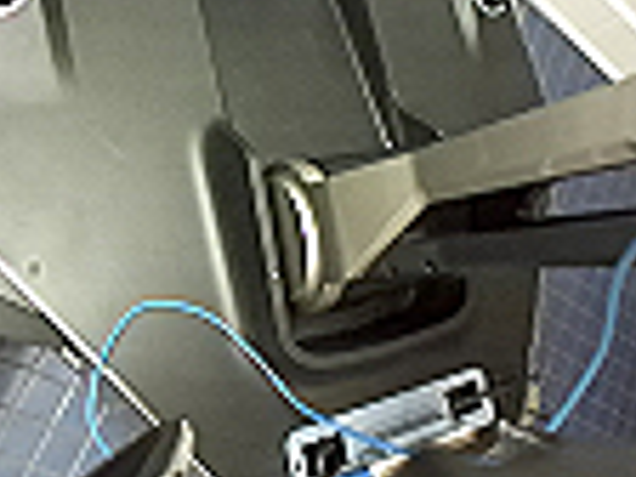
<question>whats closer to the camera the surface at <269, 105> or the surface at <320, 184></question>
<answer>The surface at <320, 184></answer>
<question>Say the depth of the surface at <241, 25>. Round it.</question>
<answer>Roughly 21 inches</answer>
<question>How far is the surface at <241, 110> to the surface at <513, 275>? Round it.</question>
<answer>Roughly 13 inches</answer>
